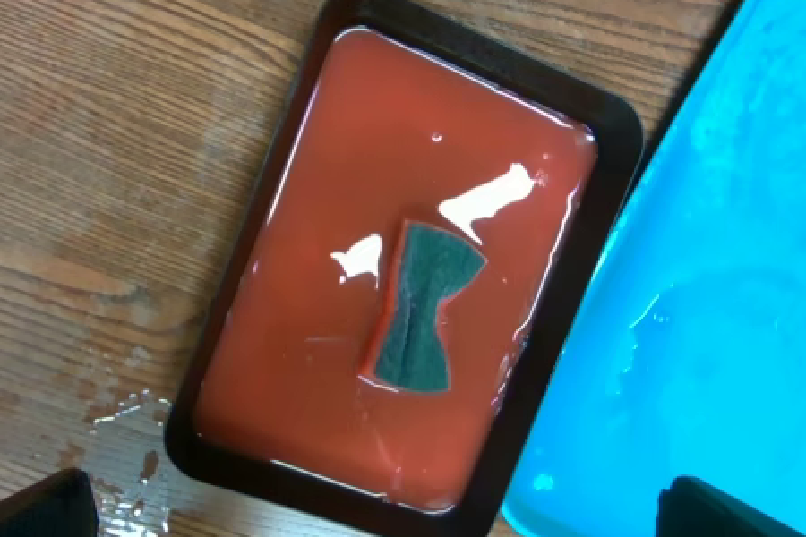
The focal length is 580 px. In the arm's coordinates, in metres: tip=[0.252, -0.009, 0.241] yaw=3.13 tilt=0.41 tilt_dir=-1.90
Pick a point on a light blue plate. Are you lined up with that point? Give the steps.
Light blue plate: pixel (753, 375)
Spot straight below the gripper: (321, 326)
Gap right in the image: about 0.281 m
Gap up in the image: about -0.034 m
Image right, in the arm's axes = (cos(yaw), sin(yaw)) = (cos(3.13), sin(3.13)) = (-1.000, 0.012)
Image up, in the arm's axes = (-sin(yaw), cos(yaw)) = (-0.012, -1.000)
Move = gap right * image right + gap up * image up = 0.281 * (-1.000, 0.012) + (-0.034) * (-0.012, -1.000) = (-0.281, 0.037) m
Goal = tip + move = (0.252, -0.009) + (-0.281, 0.037) = (-0.029, 0.028) m
Distance to move = sqrt((-0.281)^2 + 0.037^2) = 0.283 m
Lined up (within 0.02 m)? 0.283 >= 0.02, so no
